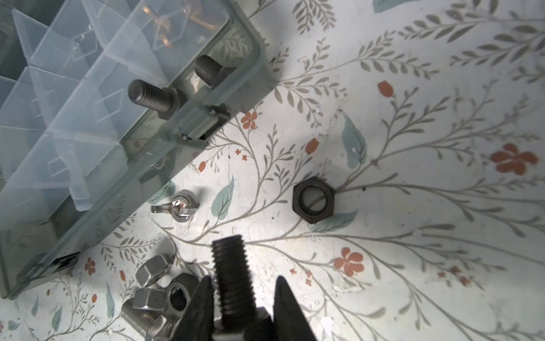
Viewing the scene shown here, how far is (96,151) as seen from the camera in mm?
161

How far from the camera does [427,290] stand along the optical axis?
128 millimetres

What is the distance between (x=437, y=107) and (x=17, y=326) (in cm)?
47.9

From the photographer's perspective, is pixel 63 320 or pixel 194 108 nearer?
pixel 194 108

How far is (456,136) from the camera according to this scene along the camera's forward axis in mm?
125

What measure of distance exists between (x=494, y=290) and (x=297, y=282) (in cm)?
9.5

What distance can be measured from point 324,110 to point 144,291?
0.179 metres

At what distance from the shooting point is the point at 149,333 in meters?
0.165

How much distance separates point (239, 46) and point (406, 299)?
0.183 metres

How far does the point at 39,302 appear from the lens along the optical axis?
9.13 inches

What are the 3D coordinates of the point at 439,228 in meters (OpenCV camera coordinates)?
(0.086, 0.028, 0.127)

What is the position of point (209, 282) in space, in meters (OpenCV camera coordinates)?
(-0.027, 0.042, 0.089)

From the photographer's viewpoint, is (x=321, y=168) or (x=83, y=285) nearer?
(x=321, y=168)

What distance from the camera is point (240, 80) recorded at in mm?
111

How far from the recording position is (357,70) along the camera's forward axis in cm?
13.8

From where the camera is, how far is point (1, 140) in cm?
17.0

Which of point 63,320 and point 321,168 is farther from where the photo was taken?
point 63,320

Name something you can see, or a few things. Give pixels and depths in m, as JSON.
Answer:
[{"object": "black nut", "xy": [314, 199], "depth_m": 0.144}, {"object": "wing nut", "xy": [180, 206], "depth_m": 0.173}, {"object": "black screw", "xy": [233, 270], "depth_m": 0.088}]
